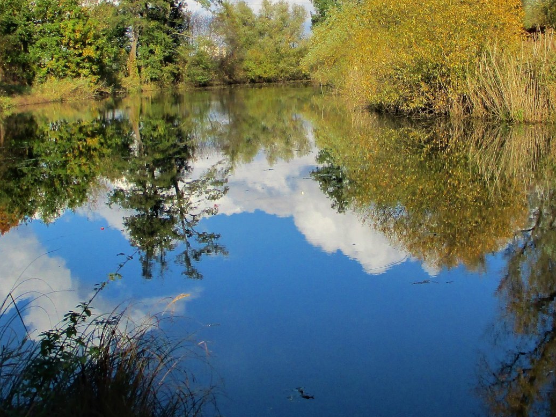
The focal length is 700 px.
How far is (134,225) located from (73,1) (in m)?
40.1

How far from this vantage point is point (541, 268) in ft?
22.1

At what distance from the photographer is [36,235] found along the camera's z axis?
9.32 metres

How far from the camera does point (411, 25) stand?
62.3 feet

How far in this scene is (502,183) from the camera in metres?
10.6

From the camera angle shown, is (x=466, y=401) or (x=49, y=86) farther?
(x=49, y=86)

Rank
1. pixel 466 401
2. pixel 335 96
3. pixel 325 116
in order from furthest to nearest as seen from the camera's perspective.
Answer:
pixel 335 96
pixel 325 116
pixel 466 401

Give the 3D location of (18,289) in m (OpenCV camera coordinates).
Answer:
(-2.61, 0.78, 7.30)

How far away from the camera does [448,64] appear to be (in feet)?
62.6

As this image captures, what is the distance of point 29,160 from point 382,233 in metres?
10.4

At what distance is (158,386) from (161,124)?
21821 millimetres

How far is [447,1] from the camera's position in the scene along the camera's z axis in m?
18.3

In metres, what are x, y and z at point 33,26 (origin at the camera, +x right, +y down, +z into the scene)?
(-15.56, -11.61, 43.95)

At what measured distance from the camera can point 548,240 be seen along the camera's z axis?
763 centimetres

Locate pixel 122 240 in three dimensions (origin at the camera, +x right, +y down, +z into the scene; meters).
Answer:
(-1.94, 0.38, 8.90)

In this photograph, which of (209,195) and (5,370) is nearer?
(5,370)

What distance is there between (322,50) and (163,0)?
18886 mm

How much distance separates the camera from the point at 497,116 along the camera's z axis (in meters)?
18.8

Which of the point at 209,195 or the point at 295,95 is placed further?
the point at 295,95

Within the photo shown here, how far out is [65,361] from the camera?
3983mm

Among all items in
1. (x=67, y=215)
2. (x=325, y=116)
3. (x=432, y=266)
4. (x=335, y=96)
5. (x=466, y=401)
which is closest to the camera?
(x=466, y=401)

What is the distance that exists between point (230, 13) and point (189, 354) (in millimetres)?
62643

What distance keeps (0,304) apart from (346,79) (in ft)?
78.5
